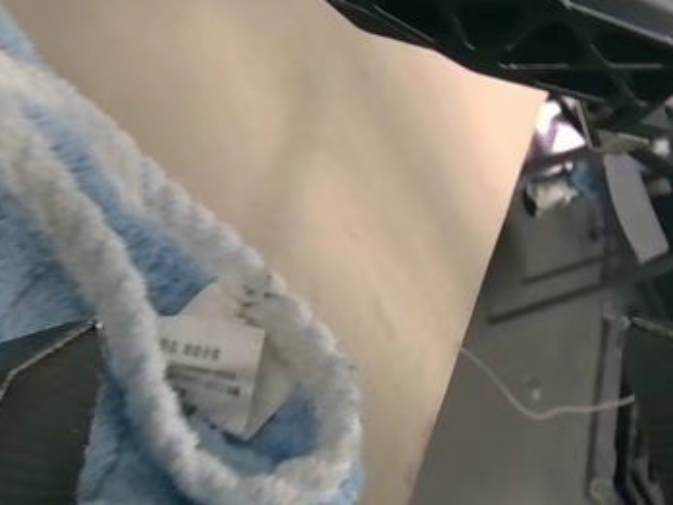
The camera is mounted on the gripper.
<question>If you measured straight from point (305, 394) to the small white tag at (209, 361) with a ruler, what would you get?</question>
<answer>1.6 cm</answer>
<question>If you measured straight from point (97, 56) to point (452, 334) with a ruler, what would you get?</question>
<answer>16.5 cm</answer>
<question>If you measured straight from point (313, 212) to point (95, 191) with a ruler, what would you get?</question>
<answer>10.7 cm</answer>
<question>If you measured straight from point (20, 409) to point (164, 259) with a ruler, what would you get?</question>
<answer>5.5 cm</answer>
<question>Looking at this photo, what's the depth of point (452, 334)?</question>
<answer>27.6 cm</answer>
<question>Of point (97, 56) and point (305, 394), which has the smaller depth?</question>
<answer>Point (305, 394)</answer>
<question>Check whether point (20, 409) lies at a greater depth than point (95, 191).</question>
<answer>Nope</answer>
